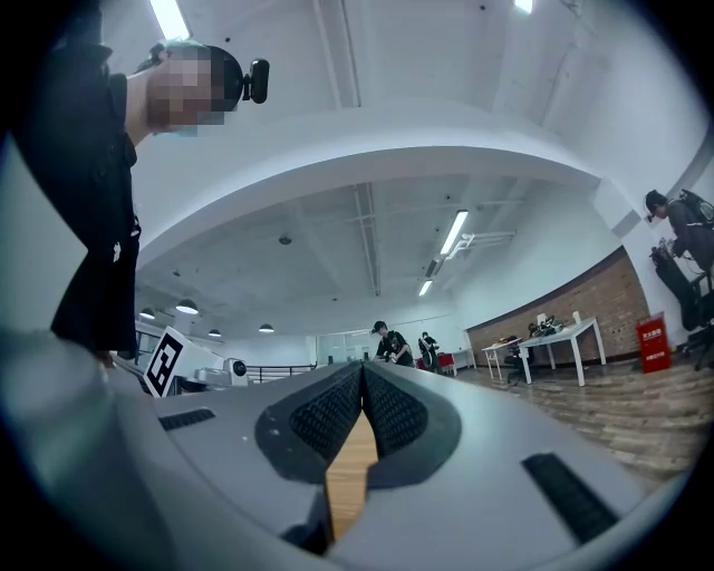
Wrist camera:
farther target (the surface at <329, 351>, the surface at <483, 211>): The surface at <329, 351>.
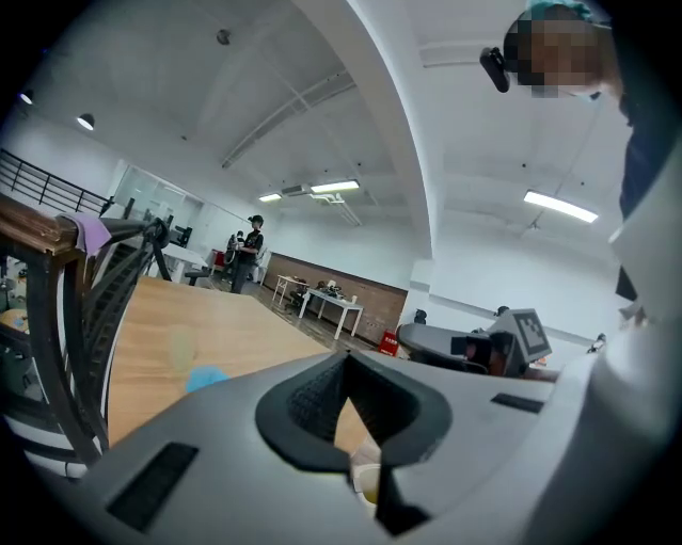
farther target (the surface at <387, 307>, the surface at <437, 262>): The surface at <387, 307>.
